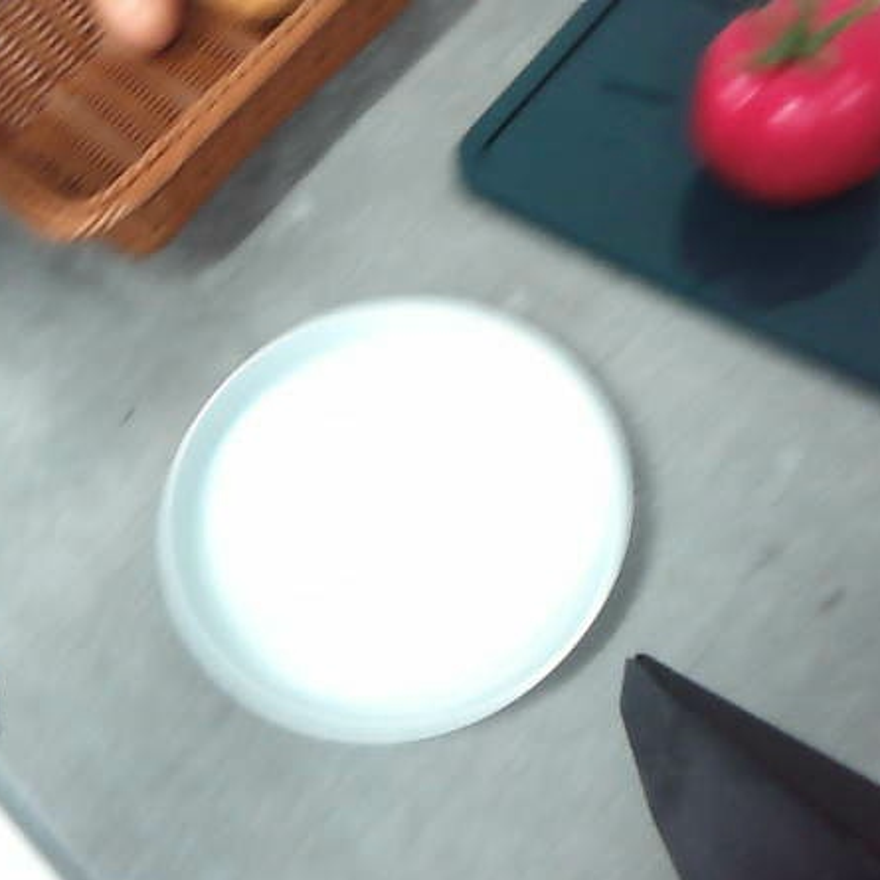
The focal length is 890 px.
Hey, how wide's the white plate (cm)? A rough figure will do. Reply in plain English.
Around 19 centimeters, I'd say.

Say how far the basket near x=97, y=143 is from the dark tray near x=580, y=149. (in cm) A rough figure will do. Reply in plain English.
roughly 26 centimeters

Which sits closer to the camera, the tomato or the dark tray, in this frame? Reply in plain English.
Looks like the tomato.

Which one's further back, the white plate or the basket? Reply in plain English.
Looks like the basket.

